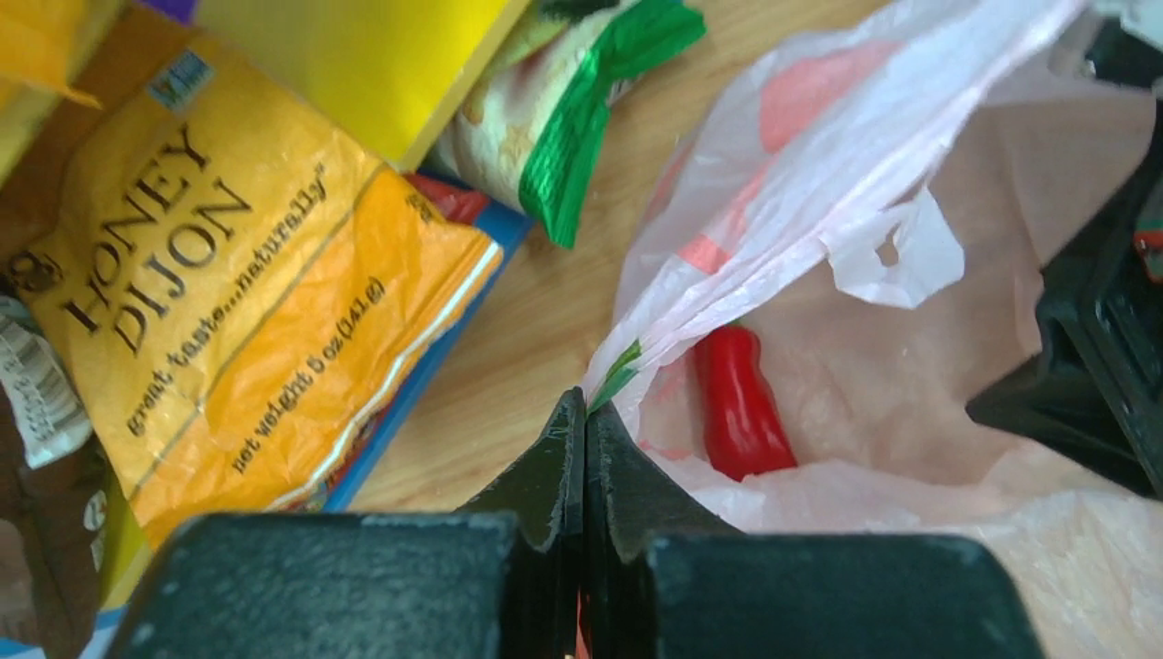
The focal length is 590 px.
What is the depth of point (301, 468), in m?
0.218
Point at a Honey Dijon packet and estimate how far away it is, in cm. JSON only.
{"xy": [233, 288], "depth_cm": 22.5}
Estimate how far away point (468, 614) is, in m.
0.031
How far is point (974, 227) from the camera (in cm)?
33.6
